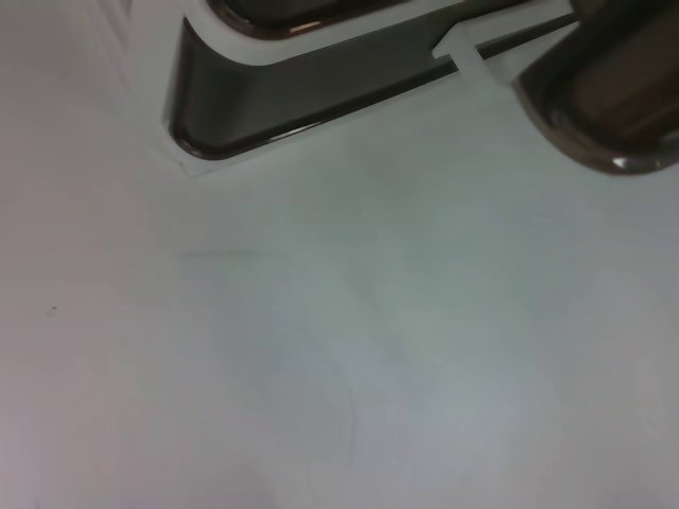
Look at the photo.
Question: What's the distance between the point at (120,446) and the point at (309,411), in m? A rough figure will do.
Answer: 0.08

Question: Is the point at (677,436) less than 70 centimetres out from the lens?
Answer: yes

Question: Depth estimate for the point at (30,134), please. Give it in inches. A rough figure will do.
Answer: 10

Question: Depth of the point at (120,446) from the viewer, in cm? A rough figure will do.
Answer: 26

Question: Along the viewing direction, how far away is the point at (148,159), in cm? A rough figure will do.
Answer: 27

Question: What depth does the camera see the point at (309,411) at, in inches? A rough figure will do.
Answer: 11

